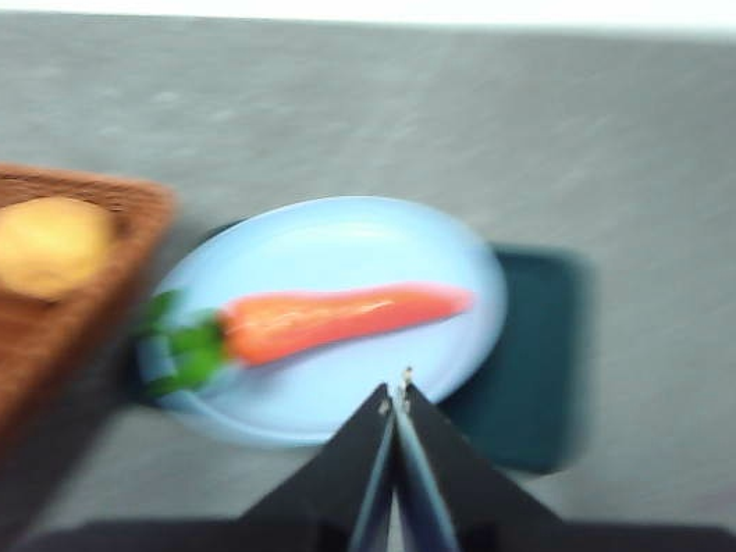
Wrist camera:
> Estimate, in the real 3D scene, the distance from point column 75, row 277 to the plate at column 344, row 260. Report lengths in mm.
162 millimetres
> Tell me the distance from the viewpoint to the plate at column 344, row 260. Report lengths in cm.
42.0 centimetres
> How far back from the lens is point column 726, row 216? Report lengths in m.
0.434 metres
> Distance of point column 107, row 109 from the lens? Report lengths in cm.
65.1 centimetres
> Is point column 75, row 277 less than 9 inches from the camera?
Nope
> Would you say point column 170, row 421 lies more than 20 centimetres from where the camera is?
Yep
